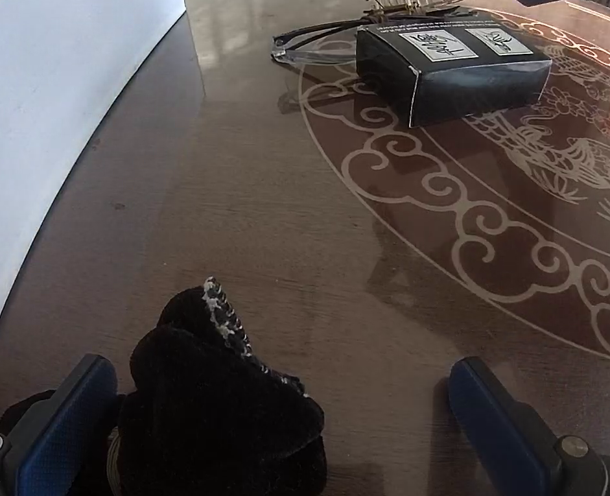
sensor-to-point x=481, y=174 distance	17.1 centimetres
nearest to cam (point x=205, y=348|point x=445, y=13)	point x=205, y=348
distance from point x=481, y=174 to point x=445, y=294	6.9 centimetres
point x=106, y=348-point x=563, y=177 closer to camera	point x=106, y=348
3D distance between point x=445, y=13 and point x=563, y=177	14.2 centimetres
